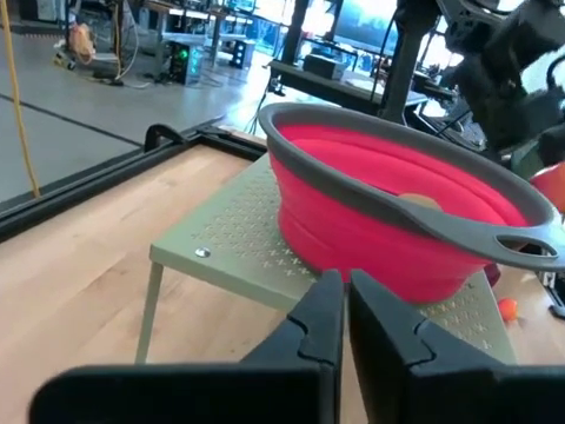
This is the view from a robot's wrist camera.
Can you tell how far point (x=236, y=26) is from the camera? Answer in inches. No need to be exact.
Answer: 207 in.
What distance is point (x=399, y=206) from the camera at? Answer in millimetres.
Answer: 159 mm.
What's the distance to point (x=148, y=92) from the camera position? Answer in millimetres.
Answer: 4317 mm.
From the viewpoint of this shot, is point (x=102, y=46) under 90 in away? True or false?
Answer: False.
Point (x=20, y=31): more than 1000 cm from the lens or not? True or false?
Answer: False.
